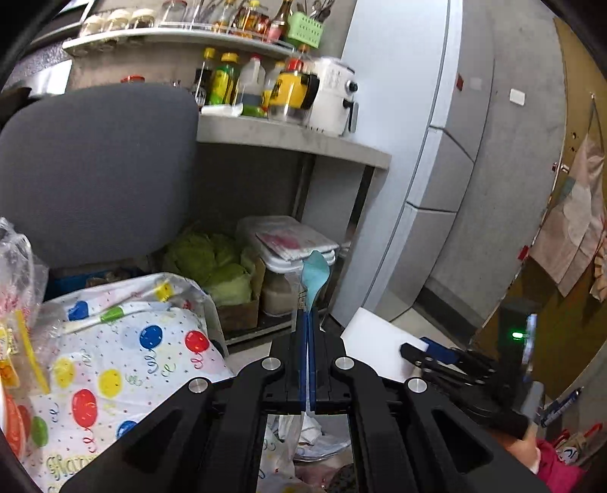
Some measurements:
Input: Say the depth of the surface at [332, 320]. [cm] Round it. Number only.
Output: 105
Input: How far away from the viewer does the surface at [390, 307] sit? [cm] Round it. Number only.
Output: 96
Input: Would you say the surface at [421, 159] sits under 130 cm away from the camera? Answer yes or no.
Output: Yes
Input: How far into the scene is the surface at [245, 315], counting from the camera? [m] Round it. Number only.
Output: 0.70
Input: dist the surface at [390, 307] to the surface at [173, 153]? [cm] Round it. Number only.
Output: 96
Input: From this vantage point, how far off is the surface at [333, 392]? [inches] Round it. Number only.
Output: 3
